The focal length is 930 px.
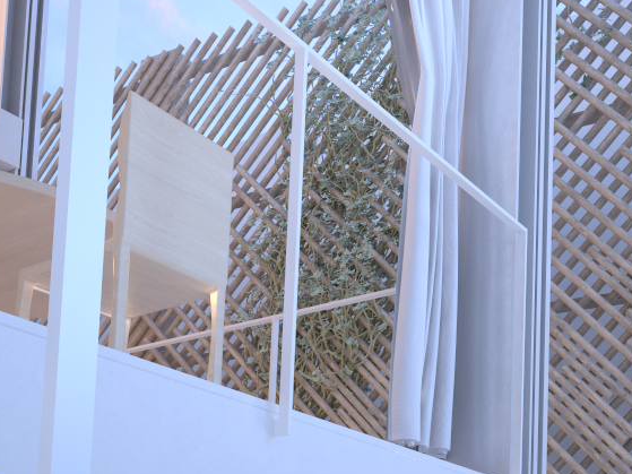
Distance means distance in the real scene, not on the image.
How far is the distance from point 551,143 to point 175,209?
997 millimetres

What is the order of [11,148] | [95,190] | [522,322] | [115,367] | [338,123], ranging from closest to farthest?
[95,190]
[115,367]
[522,322]
[11,148]
[338,123]

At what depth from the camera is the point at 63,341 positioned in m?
0.35

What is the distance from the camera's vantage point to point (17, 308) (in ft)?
4.69

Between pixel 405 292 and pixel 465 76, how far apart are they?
55 cm

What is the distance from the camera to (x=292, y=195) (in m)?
1.35

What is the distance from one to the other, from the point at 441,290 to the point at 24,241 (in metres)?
0.74

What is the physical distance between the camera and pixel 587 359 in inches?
141

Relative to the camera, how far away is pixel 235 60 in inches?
209

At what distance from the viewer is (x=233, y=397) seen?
1.19 metres

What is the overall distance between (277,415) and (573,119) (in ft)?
10.5

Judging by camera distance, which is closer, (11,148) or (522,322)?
(522,322)

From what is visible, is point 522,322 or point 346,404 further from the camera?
point 346,404

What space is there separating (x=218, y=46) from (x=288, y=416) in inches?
172

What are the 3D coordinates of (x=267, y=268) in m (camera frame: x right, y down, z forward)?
(-0.23, 0.16, 4.62)

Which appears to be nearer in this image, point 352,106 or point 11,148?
point 11,148

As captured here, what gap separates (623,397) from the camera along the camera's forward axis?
3.45m

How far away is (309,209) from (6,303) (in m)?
2.79

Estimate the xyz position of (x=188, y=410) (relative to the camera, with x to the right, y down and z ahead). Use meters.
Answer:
(-0.15, 0.20, 1.12)

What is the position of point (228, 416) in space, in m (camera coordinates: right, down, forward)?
(-0.11, 0.22, 1.17)

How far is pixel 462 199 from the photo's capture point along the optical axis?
2.02 m

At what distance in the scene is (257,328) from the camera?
443cm

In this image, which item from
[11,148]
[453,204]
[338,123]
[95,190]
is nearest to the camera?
[95,190]
